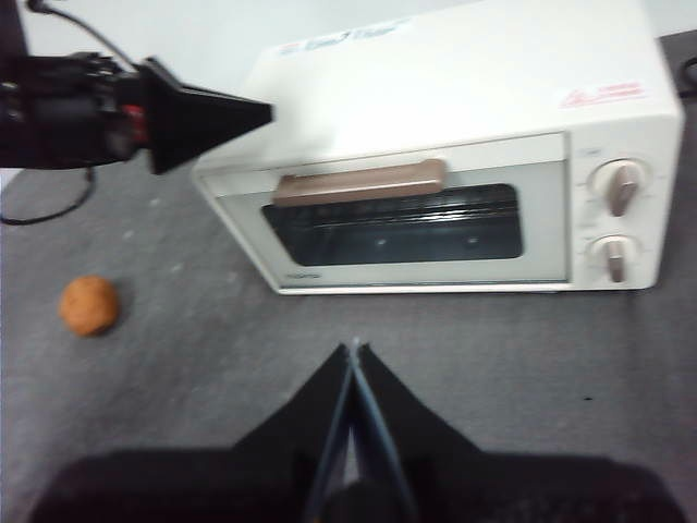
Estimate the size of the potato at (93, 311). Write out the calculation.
Physical size ≈ 7.3 cm
Endpoints: (74, 280), (105, 330)
Size in pixels = √((105 − 74)² + (330 − 280)²) = 59 px
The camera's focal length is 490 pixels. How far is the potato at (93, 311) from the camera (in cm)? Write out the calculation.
Depth = focal length × physical size ÷ size in pixels = 490 × 7.3 ÷ 59 = 60.6 cm
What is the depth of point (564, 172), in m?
0.344
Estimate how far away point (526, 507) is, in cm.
5.4
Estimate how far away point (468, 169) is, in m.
0.358
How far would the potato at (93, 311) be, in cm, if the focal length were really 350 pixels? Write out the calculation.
Depth = focal length × physical size ÷ size in pixels = 350 × 7.3 ÷ 59 = 43.3 cm
